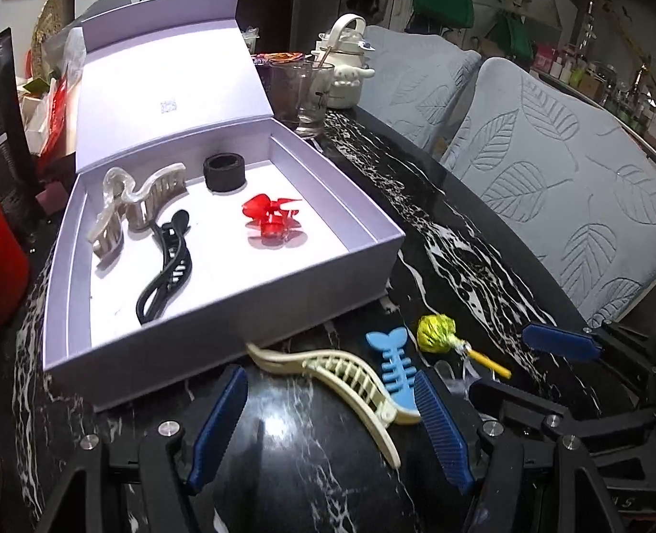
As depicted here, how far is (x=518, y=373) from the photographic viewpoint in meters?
0.177

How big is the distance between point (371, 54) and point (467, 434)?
960 millimetres

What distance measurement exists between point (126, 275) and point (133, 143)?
140 mm

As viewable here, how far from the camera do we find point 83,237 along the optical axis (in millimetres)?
193

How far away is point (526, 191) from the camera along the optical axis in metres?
0.367

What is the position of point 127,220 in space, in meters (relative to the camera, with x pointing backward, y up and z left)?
(-0.238, 0.049, 0.196)

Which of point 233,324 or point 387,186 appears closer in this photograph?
point 233,324

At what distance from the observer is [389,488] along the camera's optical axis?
123 millimetres

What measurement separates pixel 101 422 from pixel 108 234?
0.145m

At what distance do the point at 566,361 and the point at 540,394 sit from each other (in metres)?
0.055

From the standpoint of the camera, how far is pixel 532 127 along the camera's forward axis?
1.132ft

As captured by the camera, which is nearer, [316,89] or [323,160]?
[323,160]

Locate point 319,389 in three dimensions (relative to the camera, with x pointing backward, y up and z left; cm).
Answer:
(-16.1, -7.2, 0.5)

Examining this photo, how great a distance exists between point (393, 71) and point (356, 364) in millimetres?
808

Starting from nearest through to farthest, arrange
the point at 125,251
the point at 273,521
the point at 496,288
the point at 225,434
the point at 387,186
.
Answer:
1. the point at 225,434
2. the point at 273,521
3. the point at 125,251
4. the point at 496,288
5. the point at 387,186

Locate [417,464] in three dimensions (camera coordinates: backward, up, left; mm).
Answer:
(-133, -111, -51)

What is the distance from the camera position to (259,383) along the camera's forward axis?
0.523 feet

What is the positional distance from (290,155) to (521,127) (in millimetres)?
371

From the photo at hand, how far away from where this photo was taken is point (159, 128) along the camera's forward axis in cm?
24.1

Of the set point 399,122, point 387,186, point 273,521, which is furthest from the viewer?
point 399,122

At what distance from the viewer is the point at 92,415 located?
123 mm

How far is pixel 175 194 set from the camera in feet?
0.877
